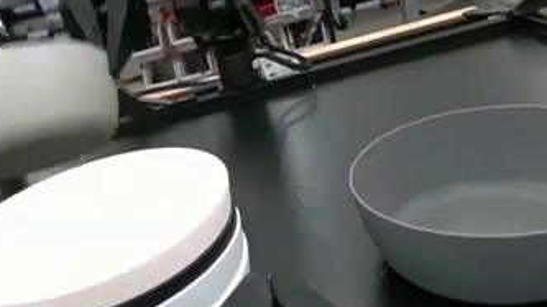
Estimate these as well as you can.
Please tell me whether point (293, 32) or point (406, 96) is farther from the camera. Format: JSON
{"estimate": "point (293, 32)"}
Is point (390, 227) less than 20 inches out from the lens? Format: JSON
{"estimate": true}
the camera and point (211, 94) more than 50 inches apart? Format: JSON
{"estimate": false}
